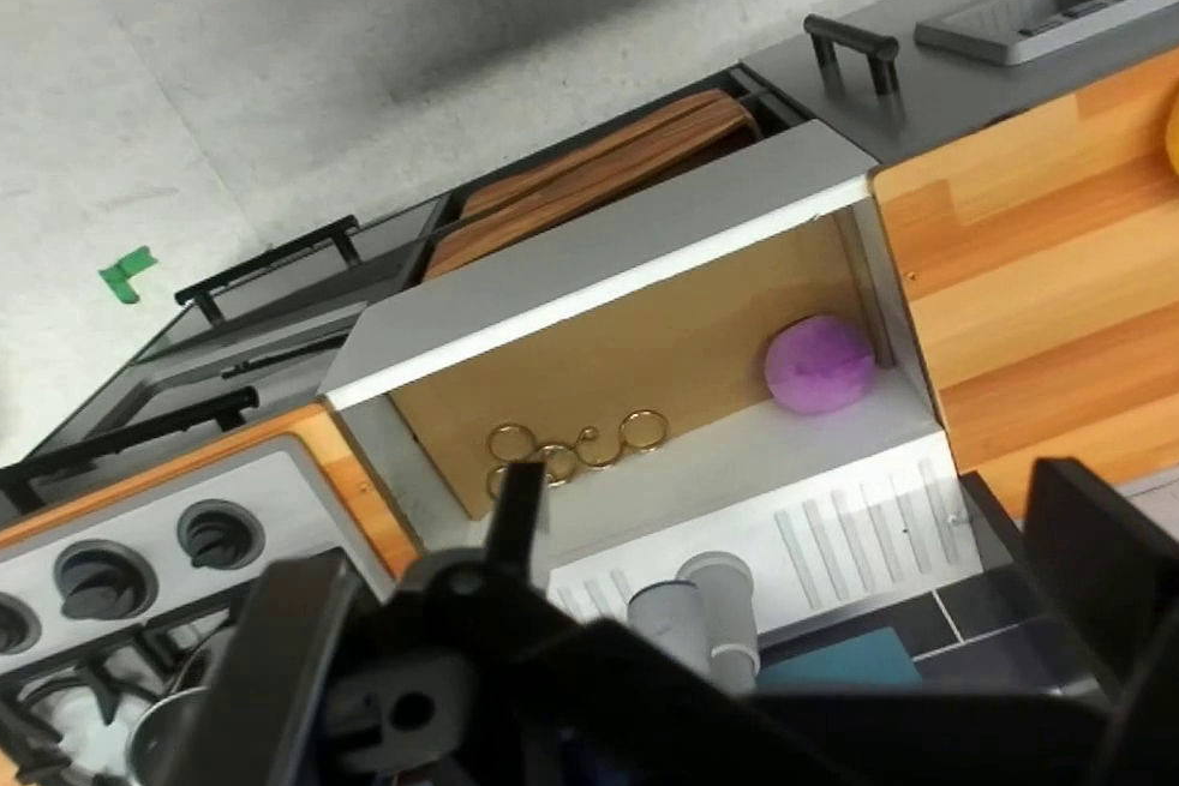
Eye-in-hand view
How wide must the gripper open to fit around the purple toy seen at <820, 364> (centimeters)? A rough figure will do.

7

